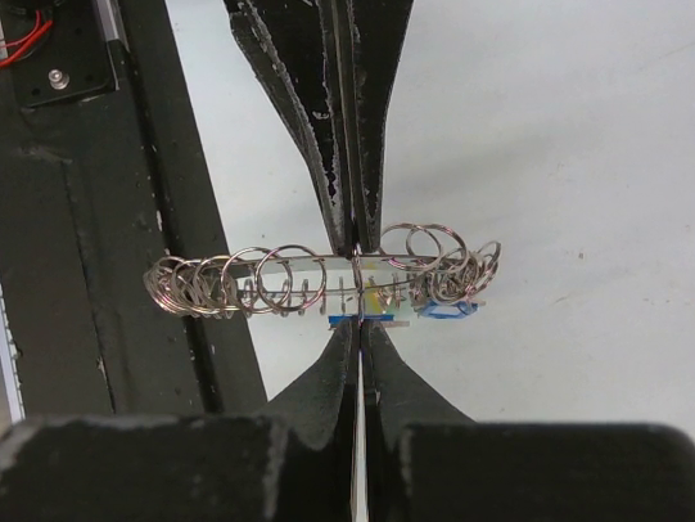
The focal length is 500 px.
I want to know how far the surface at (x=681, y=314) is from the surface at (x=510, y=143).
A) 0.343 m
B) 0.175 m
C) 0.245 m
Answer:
B
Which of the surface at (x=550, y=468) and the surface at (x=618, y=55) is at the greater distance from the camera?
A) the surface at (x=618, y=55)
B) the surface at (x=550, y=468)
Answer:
A
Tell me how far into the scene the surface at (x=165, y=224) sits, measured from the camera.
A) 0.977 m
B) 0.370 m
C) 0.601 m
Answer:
B
